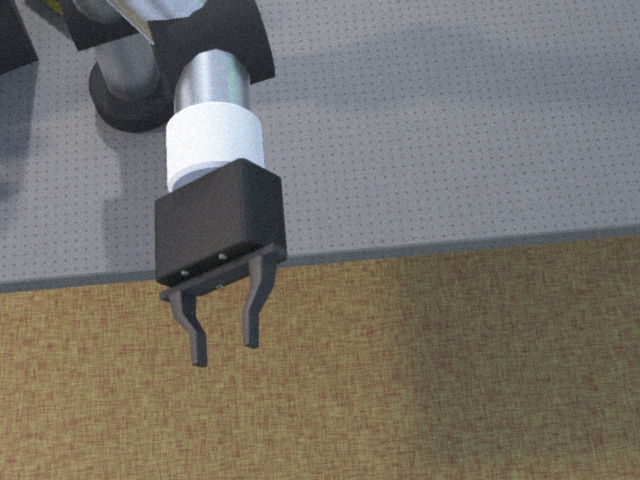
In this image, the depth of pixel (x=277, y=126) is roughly 103.9 cm.
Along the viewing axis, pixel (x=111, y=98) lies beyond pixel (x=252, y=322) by 39.2 cm.
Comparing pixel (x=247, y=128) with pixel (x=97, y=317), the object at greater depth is pixel (x=97, y=317).
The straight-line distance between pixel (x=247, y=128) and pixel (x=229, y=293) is 117.6 cm.
